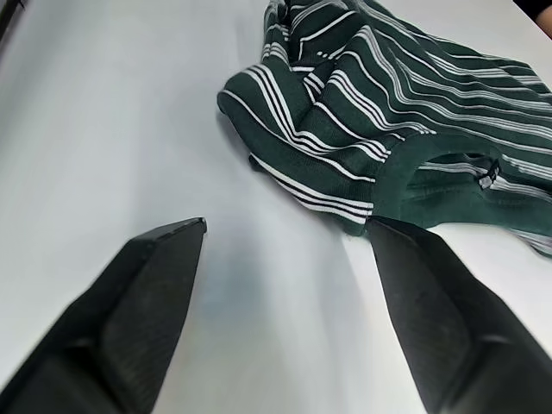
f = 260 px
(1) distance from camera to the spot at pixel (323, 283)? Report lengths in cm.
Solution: about 12.7 centimetres
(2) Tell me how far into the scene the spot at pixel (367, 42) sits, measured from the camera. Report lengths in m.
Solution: about 0.173 metres
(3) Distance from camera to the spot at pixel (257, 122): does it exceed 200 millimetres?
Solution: no
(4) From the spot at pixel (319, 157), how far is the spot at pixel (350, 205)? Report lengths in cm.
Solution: about 3.2 centimetres
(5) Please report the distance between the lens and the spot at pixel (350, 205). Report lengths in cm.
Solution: about 12.9 centimetres
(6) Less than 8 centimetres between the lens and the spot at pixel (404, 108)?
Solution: no
